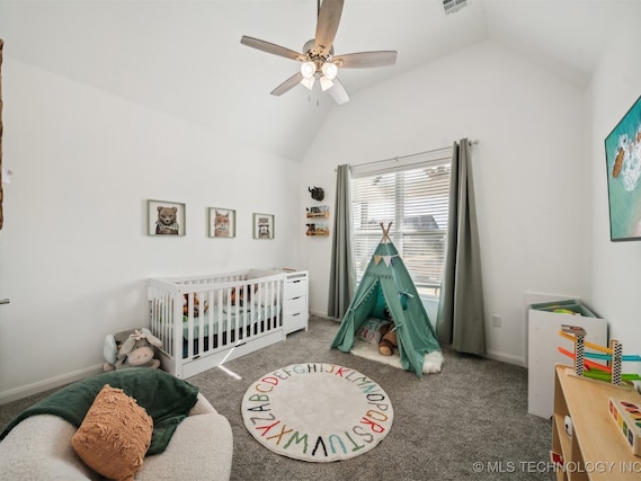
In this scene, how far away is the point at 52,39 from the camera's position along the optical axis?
199cm

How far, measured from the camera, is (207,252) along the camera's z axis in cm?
324

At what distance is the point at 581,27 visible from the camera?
5.83ft

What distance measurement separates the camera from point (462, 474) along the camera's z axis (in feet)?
4.68

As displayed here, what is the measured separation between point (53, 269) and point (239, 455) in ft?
6.70

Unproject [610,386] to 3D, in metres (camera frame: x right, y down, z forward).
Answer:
(1.36, 0.69, 1.29)

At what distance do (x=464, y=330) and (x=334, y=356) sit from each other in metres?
1.37

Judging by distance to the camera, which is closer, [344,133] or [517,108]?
[517,108]

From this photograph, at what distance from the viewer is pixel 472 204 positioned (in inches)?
111

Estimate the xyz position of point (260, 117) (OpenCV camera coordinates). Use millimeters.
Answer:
(-758, -1549, 3418)

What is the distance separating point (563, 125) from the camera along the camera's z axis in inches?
95.9

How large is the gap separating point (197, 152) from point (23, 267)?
5.99 feet

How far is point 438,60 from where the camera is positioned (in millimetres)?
3108

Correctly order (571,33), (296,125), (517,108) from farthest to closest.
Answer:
(296,125) > (517,108) > (571,33)

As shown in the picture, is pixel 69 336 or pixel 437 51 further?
pixel 437 51

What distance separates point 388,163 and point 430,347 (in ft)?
7.27

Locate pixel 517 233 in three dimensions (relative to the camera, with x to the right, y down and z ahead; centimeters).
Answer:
(194, -7, 268)

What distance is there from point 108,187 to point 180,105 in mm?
1099

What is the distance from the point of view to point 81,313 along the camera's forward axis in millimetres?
2289

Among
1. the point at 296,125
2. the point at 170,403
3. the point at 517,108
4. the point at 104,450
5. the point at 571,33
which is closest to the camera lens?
the point at 104,450

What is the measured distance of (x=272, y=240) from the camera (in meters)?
4.04

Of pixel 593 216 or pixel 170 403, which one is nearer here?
pixel 170 403

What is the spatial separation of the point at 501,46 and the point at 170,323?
4101 mm
